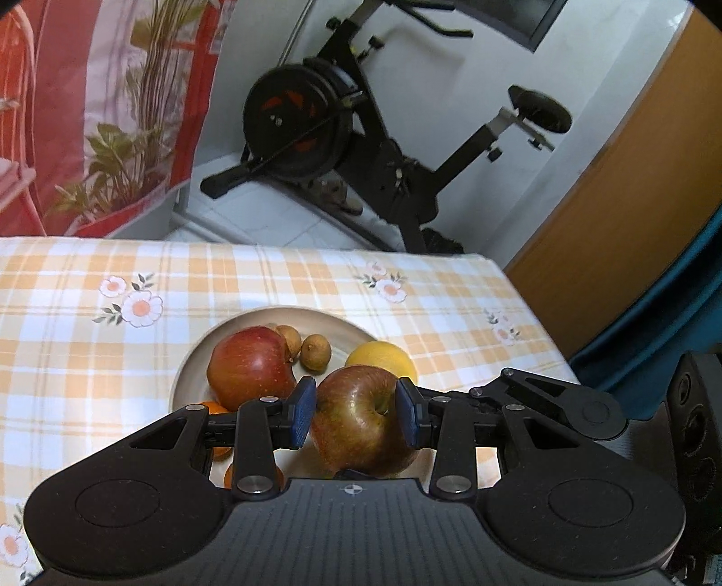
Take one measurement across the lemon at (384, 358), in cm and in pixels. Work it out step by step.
Physical size ≈ 4.8 cm
Endpoints: (354, 350), (414, 366)
Size in pixels = sqrt((414 - 354)^2 + (366 - 350)^2) = 62 px
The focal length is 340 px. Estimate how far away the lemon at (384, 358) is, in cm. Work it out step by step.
Distance from the camera = focal length * physical size / size in pixels = 340 * 4.8 / 62 = 26.3 cm
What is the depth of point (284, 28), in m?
1.03
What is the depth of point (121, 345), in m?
0.22
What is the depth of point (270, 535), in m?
0.05
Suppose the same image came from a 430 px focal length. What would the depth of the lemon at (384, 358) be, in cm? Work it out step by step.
Distance from the camera = focal length * physical size / size in pixels = 430 * 4.8 / 62 = 33.3 cm
